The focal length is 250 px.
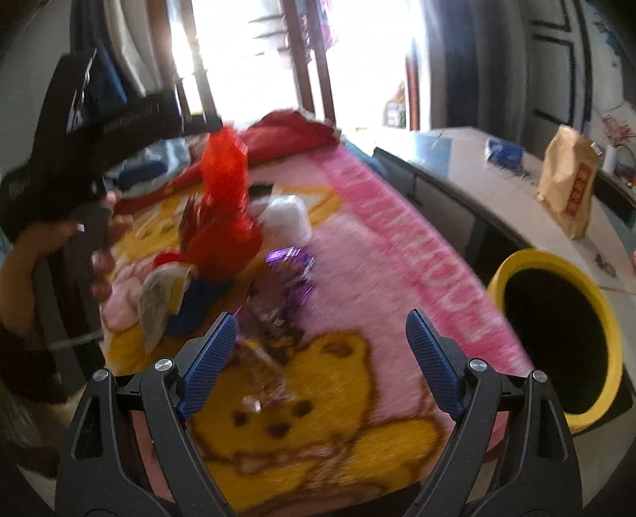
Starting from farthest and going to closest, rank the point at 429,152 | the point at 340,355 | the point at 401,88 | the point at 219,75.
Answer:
the point at 401,88
the point at 219,75
the point at 429,152
the point at 340,355

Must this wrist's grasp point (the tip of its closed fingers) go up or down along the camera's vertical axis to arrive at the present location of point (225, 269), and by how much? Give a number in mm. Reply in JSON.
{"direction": "up", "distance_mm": 22}

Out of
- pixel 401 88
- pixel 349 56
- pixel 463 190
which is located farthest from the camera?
pixel 401 88

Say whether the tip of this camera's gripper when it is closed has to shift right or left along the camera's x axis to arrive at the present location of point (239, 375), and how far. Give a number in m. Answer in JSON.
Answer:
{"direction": "left", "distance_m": 0.063}

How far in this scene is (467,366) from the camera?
2.62 inches

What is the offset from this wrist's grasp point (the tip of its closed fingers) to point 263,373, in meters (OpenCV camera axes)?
(-0.042, 0.053, 0.035)

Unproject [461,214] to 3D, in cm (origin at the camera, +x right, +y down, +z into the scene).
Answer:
(41.3, -11.3, 61.4)

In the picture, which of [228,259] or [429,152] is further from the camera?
[429,152]

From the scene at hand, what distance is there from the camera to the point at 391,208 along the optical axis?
306 mm

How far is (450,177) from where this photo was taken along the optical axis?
64.1 centimetres

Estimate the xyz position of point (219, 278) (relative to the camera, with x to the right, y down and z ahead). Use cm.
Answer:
(-9.4, 2.4, 22.1)

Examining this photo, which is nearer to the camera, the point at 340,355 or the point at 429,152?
the point at 340,355

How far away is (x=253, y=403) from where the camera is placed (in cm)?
15.0

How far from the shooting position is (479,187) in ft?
1.90

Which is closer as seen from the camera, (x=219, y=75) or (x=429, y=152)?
(x=429, y=152)

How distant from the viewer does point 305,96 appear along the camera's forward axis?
1373 mm

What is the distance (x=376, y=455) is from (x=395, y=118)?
3.12 m

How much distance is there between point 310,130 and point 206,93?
123.9 centimetres

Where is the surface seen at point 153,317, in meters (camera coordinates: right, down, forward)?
(-0.148, 0.057, 0.180)

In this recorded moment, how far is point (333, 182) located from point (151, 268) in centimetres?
30.6

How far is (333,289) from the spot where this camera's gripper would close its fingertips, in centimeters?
9.5

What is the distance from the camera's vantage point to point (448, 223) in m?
0.69

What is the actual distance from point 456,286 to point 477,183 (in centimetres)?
57.4

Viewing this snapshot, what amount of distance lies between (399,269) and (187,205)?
8.90 inches

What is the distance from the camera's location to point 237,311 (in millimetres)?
213

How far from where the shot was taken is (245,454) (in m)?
0.12

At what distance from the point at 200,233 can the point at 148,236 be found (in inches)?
9.55
